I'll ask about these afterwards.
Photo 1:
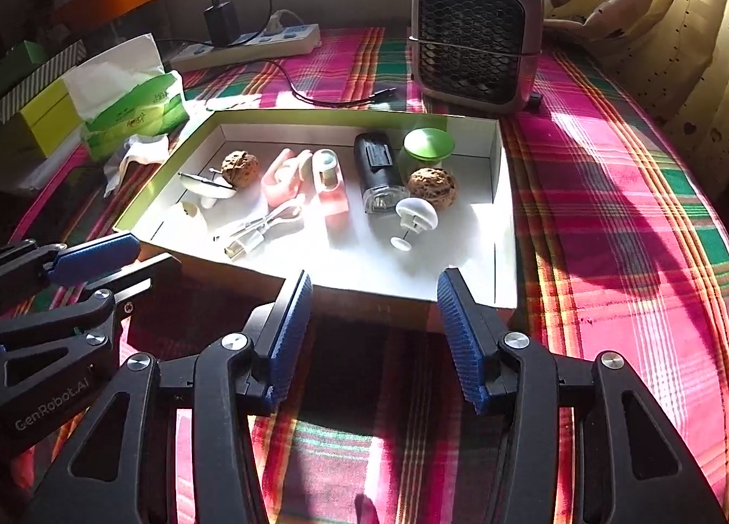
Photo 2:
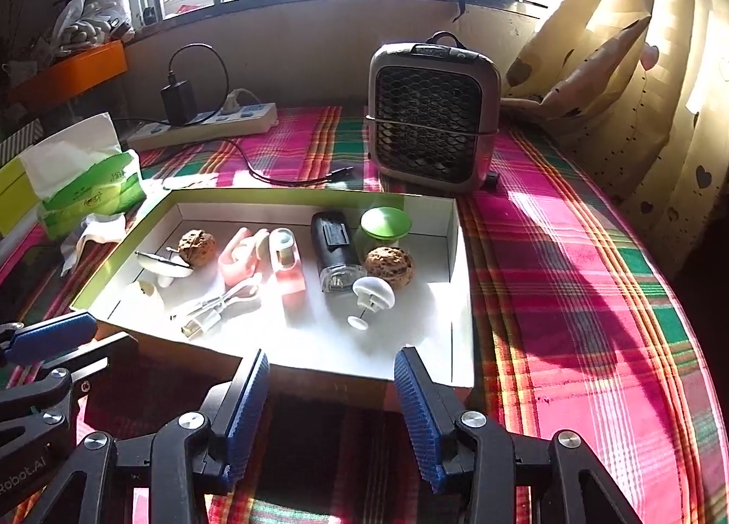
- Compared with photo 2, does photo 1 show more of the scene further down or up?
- Down.
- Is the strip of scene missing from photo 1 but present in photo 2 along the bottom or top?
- Top.
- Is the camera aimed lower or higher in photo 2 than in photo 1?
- Higher.
